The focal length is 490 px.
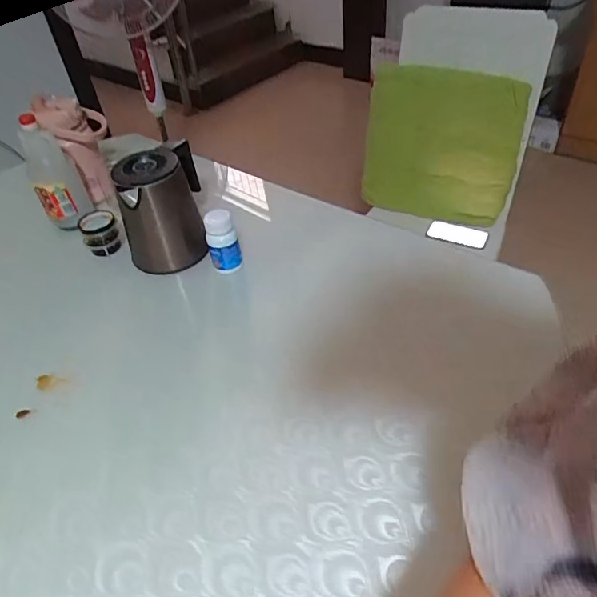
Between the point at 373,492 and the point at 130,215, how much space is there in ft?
1.880

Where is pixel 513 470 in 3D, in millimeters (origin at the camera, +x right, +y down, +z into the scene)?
(161, 128, 369)

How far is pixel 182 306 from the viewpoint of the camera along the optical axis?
892 mm

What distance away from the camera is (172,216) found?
824mm

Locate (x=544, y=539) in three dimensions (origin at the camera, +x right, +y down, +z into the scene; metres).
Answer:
(0.164, 0.161, 0.330)

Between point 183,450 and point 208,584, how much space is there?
0.162 meters

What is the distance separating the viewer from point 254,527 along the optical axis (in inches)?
21.39

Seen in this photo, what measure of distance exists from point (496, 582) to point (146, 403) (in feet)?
1.606

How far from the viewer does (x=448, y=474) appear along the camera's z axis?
22.14 inches

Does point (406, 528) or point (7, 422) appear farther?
point (7, 422)

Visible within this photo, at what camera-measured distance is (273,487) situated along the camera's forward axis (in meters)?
0.572

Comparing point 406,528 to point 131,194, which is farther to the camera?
point 131,194

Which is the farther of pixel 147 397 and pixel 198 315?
pixel 198 315

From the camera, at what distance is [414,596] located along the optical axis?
0.484 m

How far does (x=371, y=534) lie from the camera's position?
0.526 metres

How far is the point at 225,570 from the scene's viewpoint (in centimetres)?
51.5

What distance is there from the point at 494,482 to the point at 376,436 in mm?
247

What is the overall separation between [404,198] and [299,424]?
39.53 inches

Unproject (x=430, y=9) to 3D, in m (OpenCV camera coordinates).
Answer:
(0.374, -0.817, 1.394)

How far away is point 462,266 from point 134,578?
0.670 metres

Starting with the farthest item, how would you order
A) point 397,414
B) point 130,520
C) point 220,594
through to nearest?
1. point 397,414
2. point 130,520
3. point 220,594

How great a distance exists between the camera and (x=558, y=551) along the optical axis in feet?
1.056

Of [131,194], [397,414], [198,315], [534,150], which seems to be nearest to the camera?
[397,414]
